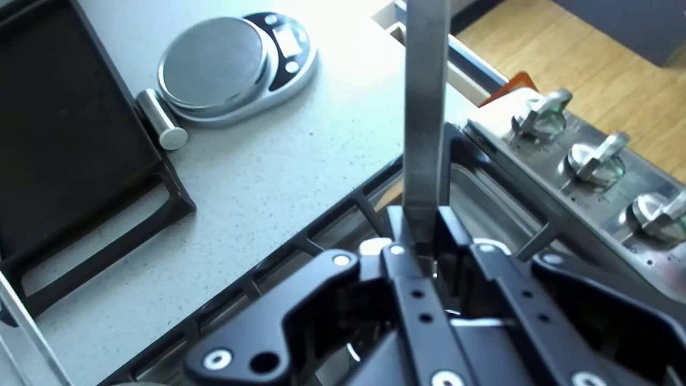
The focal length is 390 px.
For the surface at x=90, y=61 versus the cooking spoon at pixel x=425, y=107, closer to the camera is the cooking spoon at pixel x=425, y=107.
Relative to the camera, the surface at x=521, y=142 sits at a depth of 40 cm.
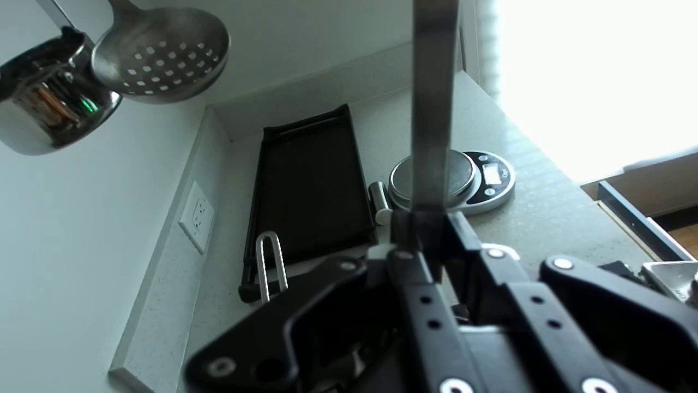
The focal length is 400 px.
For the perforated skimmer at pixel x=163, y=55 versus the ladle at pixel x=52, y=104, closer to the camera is the ladle.
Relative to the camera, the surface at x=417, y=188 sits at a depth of 15 cm.
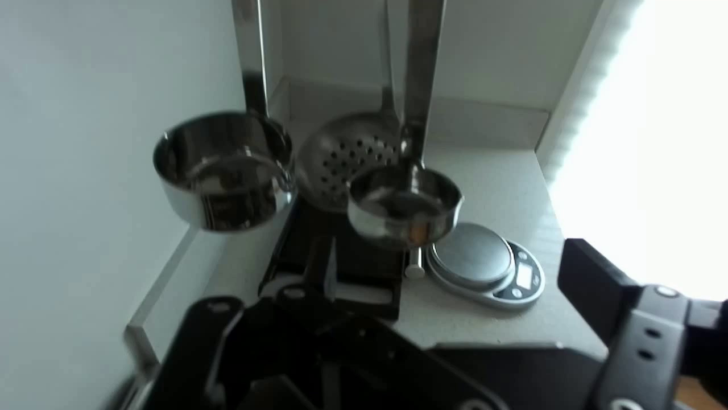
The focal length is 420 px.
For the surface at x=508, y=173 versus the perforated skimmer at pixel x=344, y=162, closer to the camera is the perforated skimmer at pixel x=344, y=162.
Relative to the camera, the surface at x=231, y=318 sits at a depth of 10 cm.
